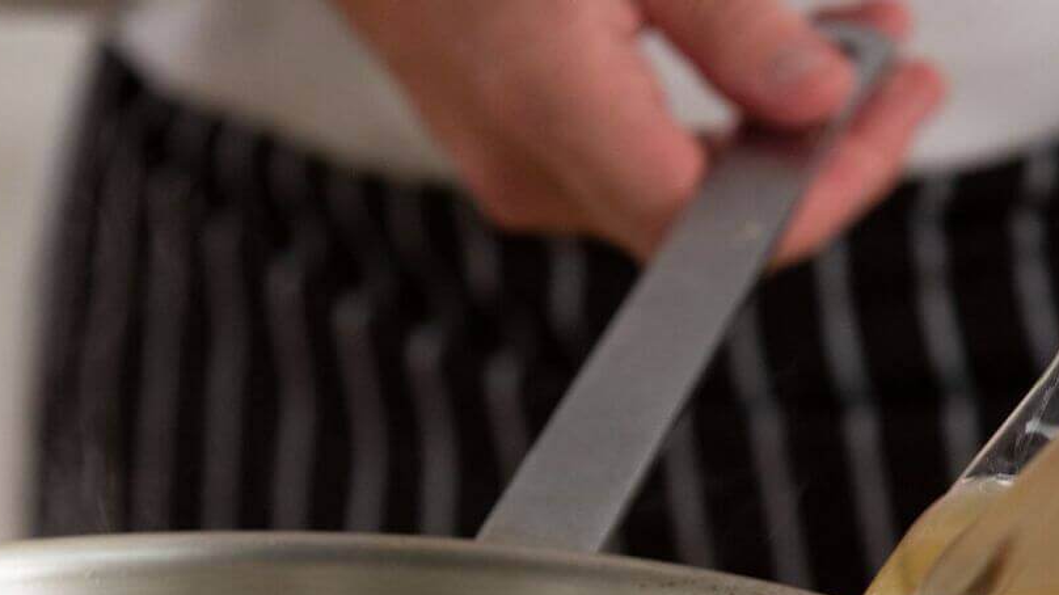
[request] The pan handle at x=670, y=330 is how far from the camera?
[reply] 63.6 centimetres
